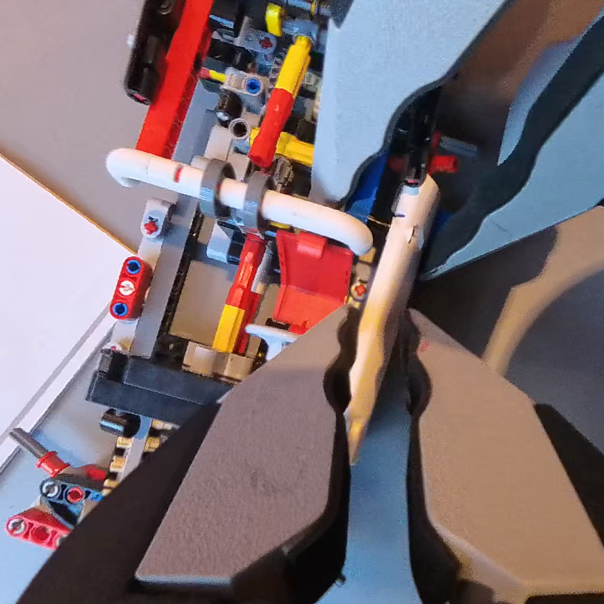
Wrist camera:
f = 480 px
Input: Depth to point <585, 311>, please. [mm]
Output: Around 186 mm.
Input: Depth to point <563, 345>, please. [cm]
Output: Estimated at 18.4 cm.
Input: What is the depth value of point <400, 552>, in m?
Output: I'd estimate 0.179 m.
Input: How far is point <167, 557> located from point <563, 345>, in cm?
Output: Roughly 17.6 cm in a straight line.
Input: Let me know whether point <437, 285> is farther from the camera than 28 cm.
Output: No
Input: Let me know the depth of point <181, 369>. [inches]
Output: That's 6.0 in.
